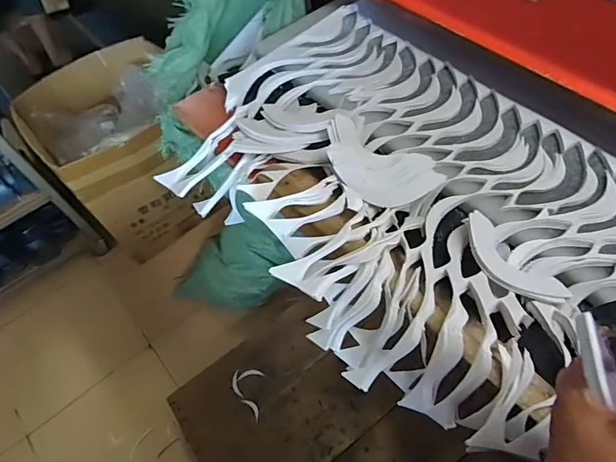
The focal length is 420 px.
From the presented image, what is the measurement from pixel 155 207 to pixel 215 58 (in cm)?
88.6

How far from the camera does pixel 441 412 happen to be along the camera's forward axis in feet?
1.606

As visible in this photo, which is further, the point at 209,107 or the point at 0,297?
the point at 0,297

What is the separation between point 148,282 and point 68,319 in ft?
1.177

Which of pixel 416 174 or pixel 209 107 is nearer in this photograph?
pixel 416 174

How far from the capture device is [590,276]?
0.548 meters

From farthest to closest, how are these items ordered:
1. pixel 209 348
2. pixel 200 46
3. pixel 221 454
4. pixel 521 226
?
pixel 209 348 → pixel 221 454 → pixel 200 46 → pixel 521 226

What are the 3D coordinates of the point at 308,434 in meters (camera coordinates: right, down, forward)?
(0.003, 0.643, 1.322)

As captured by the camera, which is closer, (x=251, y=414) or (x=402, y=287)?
(x=402, y=287)

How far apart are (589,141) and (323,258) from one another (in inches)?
18.70

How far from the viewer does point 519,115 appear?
717mm

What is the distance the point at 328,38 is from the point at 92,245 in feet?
4.930

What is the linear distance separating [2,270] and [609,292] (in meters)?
2.082

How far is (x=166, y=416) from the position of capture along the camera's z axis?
155.0 cm

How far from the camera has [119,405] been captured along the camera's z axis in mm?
1595

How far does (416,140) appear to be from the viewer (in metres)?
0.723

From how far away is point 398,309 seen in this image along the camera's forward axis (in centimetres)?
54.1

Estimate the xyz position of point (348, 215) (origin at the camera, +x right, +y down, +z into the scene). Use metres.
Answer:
(0.065, -0.023, 0.663)

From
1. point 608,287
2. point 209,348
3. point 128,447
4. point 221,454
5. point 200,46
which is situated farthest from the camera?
point 209,348

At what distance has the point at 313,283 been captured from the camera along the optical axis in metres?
0.589

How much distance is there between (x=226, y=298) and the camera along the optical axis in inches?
66.95

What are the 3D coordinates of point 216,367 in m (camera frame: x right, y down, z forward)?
(-0.314, 0.480, 1.506)

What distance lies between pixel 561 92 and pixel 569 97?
0.049ft
